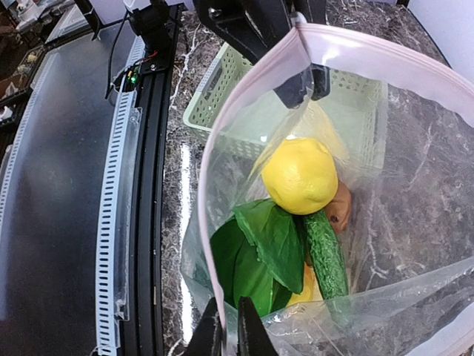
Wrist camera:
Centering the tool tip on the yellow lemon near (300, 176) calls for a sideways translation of 5.3 cm right.
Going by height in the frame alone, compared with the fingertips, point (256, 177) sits higher.
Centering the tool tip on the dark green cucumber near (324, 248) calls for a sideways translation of 7.5 cm right.
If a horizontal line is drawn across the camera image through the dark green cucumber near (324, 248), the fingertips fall below it.
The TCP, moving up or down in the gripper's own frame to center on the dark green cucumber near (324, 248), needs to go 4.4 cm down.
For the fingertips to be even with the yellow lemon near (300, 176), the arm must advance 11.0 cm.
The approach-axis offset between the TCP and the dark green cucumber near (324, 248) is 8.4 cm.
